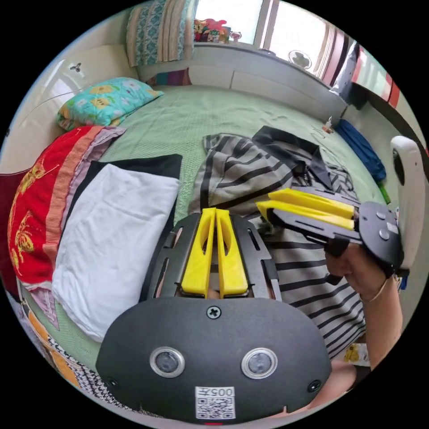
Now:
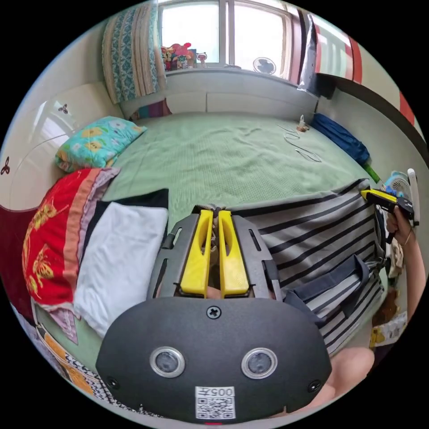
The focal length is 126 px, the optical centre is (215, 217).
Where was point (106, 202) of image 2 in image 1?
[102, 163]
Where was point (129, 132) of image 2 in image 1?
[143, 94]
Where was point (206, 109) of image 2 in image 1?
[230, 86]
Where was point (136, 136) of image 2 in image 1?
[150, 99]
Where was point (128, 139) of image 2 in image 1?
[141, 101]
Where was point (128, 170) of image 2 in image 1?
[136, 131]
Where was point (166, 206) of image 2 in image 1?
[177, 176]
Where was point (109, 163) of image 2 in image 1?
[115, 122]
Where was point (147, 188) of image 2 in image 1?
[155, 152]
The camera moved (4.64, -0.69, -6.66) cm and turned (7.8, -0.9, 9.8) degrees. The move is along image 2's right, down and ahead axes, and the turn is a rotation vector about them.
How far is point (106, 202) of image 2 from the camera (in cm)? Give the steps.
Same point in image 1: (102, 163)
Lens distortion: too large to triangulate
Depth ≈ 32.2 cm
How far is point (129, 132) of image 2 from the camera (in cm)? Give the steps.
Same point in image 1: (143, 94)
Lens distortion: too large to triangulate
Depth ≈ 60.0 cm
